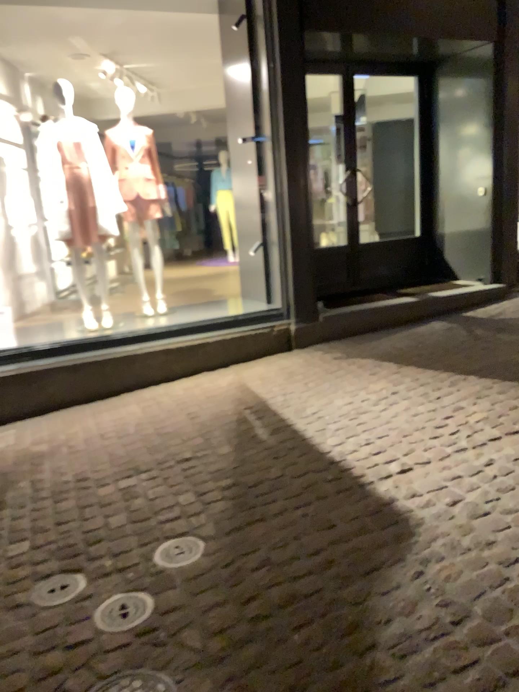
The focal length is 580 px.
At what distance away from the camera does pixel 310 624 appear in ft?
6.03

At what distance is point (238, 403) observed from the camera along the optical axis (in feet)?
12.7

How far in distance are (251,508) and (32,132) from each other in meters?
3.30

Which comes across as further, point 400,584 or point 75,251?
point 75,251

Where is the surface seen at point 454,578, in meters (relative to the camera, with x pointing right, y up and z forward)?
(0.66, -0.81, 1.95)

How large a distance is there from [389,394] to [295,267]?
157cm

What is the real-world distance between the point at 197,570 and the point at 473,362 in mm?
2548

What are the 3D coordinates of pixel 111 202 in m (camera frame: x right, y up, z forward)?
(-1.17, 1.08, 4.62)

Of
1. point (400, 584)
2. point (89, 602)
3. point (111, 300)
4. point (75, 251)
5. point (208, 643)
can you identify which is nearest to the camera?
point (208, 643)

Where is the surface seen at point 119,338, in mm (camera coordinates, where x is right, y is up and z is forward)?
(-1061, 4, 4426)

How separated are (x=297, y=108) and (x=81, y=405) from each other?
2857 millimetres

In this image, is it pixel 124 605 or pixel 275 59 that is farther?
pixel 275 59

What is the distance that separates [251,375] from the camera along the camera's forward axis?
14.3 feet

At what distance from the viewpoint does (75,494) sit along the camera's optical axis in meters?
2.89

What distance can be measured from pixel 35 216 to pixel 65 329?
0.86 m

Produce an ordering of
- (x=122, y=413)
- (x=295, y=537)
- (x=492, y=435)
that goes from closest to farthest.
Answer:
(x=295, y=537) → (x=492, y=435) → (x=122, y=413)

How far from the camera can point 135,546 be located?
2.41 meters

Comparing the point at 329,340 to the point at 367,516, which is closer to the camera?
the point at 367,516

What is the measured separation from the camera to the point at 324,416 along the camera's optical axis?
346cm

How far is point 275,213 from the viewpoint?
475cm

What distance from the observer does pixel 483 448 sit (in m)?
2.80

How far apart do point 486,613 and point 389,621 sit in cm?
30

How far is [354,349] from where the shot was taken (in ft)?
15.1
